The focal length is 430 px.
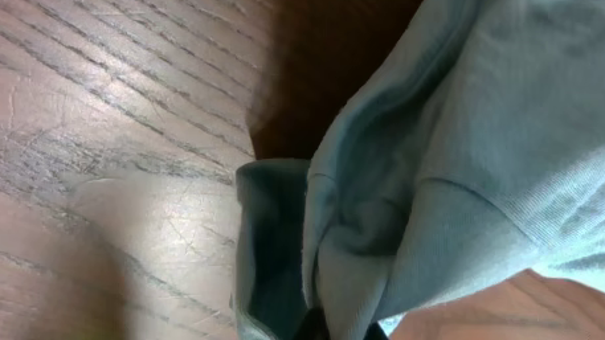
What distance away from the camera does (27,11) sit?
0.444 feet

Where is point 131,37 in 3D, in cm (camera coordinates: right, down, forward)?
(-5.4, -4.2, 14.2)

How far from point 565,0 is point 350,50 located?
0.08m

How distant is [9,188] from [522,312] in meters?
0.26

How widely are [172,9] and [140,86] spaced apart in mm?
28

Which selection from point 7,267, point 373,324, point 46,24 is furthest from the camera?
point 7,267

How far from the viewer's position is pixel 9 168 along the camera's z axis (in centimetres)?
16.0

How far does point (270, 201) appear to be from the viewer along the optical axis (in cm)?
16.9

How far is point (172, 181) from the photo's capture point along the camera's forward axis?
17.0 cm

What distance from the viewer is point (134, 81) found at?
0.490 feet

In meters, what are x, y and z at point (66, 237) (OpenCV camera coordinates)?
(-0.092, 0.027, 0.177)

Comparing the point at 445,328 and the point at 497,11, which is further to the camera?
the point at 445,328

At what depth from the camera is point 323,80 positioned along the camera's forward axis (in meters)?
0.16

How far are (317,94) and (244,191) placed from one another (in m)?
0.05

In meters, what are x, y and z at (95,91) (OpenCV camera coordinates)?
(-0.068, -0.026, 0.150)

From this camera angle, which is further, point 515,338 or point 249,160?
point 515,338

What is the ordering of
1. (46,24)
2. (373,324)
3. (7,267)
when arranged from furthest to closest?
(7,267) → (46,24) → (373,324)

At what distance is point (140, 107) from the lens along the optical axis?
0.15 m

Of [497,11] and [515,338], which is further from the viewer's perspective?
[515,338]

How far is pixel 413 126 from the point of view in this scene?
0.515ft

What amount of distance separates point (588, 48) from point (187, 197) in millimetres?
166

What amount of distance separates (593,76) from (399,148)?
0.273 ft

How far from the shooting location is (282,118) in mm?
162
